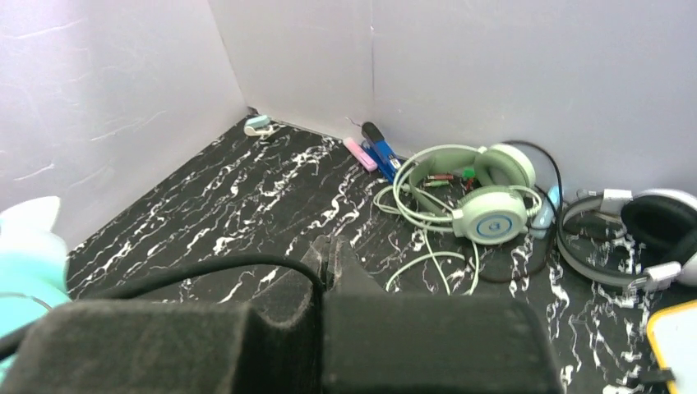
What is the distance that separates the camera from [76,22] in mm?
596

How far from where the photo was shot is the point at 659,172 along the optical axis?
525 millimetres

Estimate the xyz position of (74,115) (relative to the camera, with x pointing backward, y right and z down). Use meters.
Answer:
(-0.635, -0.495, -0.154)

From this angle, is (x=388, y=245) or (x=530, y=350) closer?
(x=530, y=350)

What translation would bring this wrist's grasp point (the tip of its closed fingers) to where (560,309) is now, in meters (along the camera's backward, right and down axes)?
(-0.341, 0.302, 0.133)

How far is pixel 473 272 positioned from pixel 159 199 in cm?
63.4

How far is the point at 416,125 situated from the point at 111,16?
1.960ft

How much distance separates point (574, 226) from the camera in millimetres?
581

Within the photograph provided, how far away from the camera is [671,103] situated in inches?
18.28

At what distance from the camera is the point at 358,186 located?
27.81 inches

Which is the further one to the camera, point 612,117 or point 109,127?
point 109,127

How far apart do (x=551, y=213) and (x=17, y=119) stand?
0.884m

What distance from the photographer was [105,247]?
2.190 ft

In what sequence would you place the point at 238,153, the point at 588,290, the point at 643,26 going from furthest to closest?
the point at 238,153, the point at 588,290, the point at 643,26

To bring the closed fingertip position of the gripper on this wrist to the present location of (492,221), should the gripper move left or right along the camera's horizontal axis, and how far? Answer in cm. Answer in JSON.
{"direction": "right", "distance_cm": 22.2}

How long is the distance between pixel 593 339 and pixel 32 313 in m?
0.561

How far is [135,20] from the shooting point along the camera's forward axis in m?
0.674

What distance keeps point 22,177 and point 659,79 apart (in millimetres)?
972

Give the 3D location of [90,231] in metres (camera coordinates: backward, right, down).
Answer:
(-0.697, -0.512, 0.060)

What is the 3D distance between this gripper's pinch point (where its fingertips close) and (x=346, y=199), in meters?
0.535

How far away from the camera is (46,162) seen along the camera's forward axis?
0.619 m

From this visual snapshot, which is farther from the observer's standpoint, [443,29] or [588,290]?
[443,29]

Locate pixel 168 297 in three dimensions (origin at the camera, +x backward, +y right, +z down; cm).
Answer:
(-57.6, -29.5, 15.8)

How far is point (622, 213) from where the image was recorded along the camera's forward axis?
54.7 centimetres

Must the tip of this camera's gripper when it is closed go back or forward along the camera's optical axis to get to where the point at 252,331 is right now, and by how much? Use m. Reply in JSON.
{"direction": "back", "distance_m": 0.111}

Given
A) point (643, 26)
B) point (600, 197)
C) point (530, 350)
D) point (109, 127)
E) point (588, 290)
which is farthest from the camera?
point (109, 127)

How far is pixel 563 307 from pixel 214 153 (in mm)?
750
